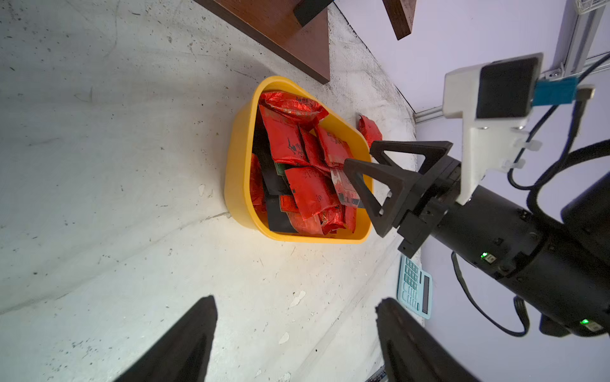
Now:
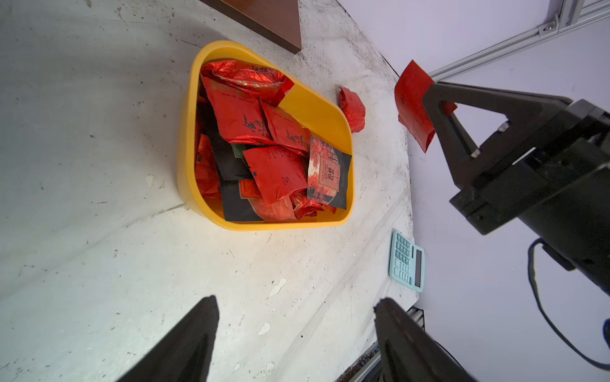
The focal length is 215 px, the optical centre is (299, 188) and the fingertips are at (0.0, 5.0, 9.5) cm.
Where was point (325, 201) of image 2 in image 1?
[346, 220]
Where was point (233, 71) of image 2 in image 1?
[281, 101]
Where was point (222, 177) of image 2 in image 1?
[267, 191]
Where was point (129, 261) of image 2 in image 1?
[179, 260]
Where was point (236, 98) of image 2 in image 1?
[282, 124]
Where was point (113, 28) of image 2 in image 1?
[185, 59]
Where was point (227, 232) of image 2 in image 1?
[259, 241]
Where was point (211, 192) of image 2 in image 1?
[256, 204]
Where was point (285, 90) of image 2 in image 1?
[320, 118]
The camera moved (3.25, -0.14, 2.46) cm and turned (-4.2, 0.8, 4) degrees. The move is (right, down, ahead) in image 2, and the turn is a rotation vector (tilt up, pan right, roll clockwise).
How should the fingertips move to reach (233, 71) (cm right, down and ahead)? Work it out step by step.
In image 1: (281, 101)
Lens distortion: small
Without the rotation = (281, 101) rotated by (4.2, -0.8, -4) degrees = (271, 84)
Disparity in x = 271 − 233 = 38 px
Pixels from centre = 271 − 299 = -28 px
Depth = (focal length × move right − pixels from centre × move ahead) / disparity = (215 × 3.25 − (-28) × 2.46) / 38 = (698.75 − (-68.88)) / 38 = 767.63 / 38 = 20.2 cm
Right of the camera ≈ -6.2 cm
Down from the camera ≈ -10.3 cm
From the fingertips = (right, down, depth) − fingertips = (-6.2, -10.3, 20.2) − (0.0, 5.0, 9.5) = (-6.2, -15.3, 10.7) cm
Would closing now pinch that exact spot? no
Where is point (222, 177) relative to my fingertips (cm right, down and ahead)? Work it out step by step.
In image 1: (267, 191)
Lens distortion: small
Without the rotation = (267, 191) rotated by (4.2, -0.8, -4) degrees = (264, 178)
Disparity in x = 264 − 222 = 42 px
Pixels from centre = 264 − 299 = -35 px
Depth = (focal length × move right − pixels from centre × move ahead) / disparity = (215 × 3.25 − (-35) × 2.46) / 42 = (698.75 − (-86.1)) / 42 = 784.85 / 42 = 18.7 cm
Right of the camera = (x − centre x) × depth / focal length = (222 − 299) × 18.7 / 215 = -6.7 cm
Down from the camera = (y − centre y) × depth / focal length = (177 − 188) × 18.7 / 215 = -1.0 cm
From the fingertips = (right, down, depth) − fingertips = (-6.7, -1.0, 18.7) − (0.0, 5.0, 9.5) = (-6.7, -6.0, 9.2) cm
Would closing now pinch that exact spot? no
